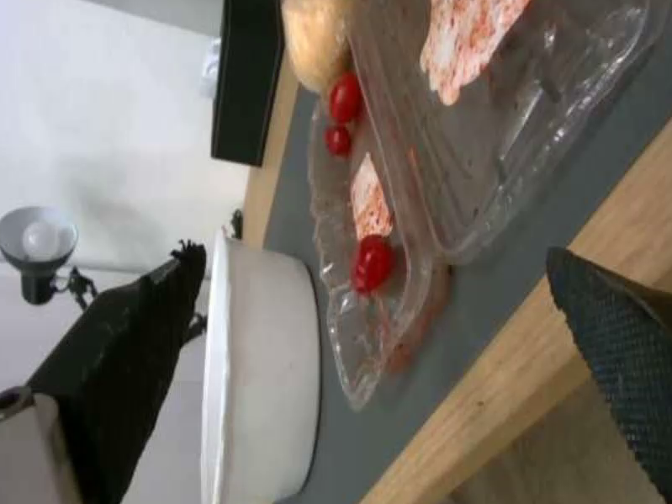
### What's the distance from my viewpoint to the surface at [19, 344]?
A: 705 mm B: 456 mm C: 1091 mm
C

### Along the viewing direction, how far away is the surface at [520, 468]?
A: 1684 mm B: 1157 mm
B

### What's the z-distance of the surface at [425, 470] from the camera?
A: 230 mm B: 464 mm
A

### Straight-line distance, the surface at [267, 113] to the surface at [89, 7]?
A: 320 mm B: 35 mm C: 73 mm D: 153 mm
A

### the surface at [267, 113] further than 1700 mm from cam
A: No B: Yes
A

